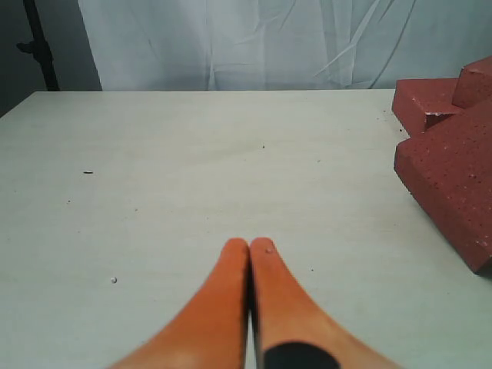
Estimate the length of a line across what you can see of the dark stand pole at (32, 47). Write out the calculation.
Real size ≈ 5.1 cm
Endpoints: (22, 51), (47, 43)
Size in the image = √((47 - 22)² + (51 - 43)²) = 26 px
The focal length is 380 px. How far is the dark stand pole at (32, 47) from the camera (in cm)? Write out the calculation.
Depth = focal length × real size / size in the image = 380 × 5.1 / 26 = 74.5 cm
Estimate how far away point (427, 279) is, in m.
0.320
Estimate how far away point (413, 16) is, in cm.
64.9
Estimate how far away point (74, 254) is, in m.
0.359
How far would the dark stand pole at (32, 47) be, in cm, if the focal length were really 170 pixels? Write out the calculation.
Depth = focal length × real size / size in the image = 170 × 5.1 / 26 = 33.3 cm
